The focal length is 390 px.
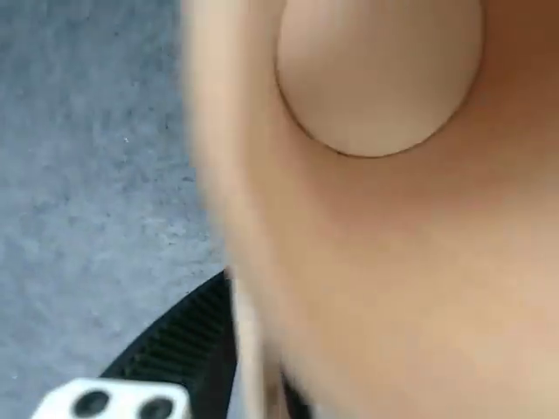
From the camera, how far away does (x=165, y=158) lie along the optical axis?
0.21 m

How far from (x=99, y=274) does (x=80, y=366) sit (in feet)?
0.22

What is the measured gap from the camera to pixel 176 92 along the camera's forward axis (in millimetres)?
199

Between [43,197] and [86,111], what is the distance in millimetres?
55

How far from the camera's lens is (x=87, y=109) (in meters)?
0.20

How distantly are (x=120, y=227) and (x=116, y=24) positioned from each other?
4.13 inches

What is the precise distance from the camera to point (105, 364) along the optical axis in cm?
25.1

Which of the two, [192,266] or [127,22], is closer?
[127,22]

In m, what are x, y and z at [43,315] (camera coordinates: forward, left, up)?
(0.241, 0.144, -0.065)

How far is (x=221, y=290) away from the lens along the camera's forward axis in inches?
4.50

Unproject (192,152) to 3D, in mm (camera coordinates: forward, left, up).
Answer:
(209, 46, 30)

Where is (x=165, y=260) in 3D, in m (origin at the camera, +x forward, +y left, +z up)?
(0.228, 0.066, -0.030)

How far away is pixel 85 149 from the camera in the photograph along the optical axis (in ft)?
0.69

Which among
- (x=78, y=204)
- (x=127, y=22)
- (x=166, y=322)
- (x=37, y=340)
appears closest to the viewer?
(x=166, y=322)

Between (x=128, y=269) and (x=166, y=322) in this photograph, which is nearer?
(x=166, y=322)

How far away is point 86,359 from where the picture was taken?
25.0 centimetres

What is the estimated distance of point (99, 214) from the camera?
0.22m

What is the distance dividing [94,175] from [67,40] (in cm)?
6.7

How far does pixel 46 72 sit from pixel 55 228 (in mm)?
84

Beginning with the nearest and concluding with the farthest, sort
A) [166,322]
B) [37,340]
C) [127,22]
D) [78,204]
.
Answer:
[166,322]
[127,22]
[78,204]
[37,340]

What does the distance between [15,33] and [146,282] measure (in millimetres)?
145

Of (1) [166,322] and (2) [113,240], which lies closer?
(1) [166,322]

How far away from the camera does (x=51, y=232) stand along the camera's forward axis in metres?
0.22
